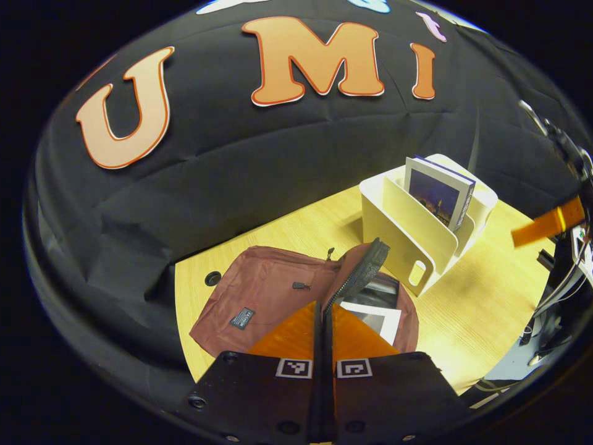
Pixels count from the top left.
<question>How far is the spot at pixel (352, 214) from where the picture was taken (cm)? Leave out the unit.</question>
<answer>59.4</answer>
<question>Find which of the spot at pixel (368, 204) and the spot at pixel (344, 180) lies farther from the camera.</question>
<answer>spot at pixel (344, 180)</answer>
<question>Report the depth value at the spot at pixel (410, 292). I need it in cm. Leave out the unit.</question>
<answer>35.4</answer>
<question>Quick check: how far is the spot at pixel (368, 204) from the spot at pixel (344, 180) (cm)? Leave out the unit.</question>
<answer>25.1</answer>
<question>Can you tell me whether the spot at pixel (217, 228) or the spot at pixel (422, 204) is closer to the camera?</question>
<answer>spot at pixel (422, 204)</answer>
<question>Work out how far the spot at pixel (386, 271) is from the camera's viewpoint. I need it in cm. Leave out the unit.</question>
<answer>42.4</answer>
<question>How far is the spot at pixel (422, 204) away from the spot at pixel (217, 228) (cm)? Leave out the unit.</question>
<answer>54.4</answer>
